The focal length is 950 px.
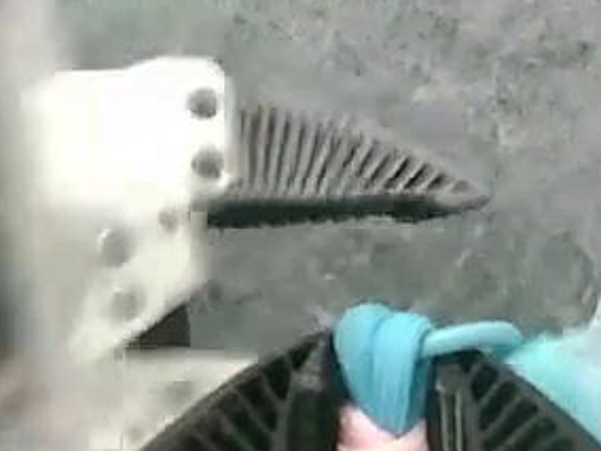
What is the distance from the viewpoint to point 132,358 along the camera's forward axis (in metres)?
0.145

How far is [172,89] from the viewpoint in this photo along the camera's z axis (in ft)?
0.521

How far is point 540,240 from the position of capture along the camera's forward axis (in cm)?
30.3

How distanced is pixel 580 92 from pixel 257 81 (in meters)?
0.106

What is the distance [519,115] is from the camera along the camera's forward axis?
305 millimetres

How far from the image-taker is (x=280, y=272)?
301mm

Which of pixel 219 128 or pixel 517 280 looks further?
pixel 517 280

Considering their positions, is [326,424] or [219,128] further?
[219,128]

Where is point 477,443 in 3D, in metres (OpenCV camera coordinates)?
(0.020, 0.025, 0.107)

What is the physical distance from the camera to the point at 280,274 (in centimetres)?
30.1

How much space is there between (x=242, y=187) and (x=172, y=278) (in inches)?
1.03

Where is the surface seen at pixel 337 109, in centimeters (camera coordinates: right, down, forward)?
(1.2, -3.7, 30.5)

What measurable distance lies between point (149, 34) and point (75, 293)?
181 millimetres

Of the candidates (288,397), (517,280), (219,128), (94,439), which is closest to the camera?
(288,397)

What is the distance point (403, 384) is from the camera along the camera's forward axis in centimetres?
12.1

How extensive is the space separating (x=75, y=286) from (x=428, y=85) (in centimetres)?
18.9

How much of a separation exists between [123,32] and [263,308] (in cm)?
9.5

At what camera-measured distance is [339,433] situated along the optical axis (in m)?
0.124

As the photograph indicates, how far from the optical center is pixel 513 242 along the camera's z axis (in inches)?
11.93

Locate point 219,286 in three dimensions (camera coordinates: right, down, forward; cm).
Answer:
(-2.5, 1.9, 30.1)

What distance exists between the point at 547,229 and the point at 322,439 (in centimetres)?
20.1

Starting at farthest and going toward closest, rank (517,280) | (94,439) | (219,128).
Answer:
1. (517,280)
2. (219,128)
3. (94,439)
